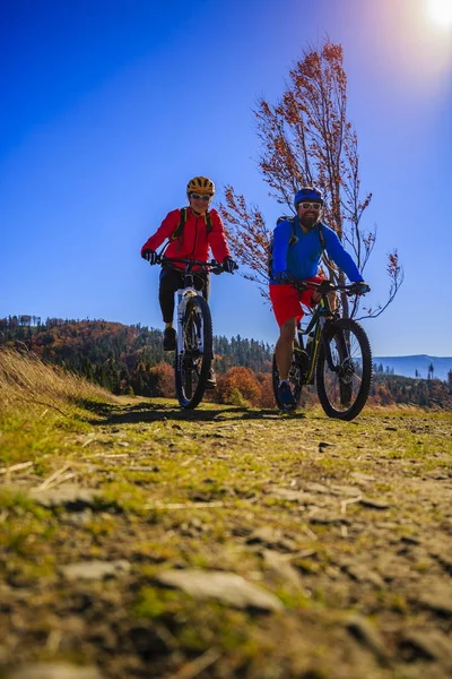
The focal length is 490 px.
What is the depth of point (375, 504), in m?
2.06
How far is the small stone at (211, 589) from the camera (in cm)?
115.8
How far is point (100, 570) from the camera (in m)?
1.23
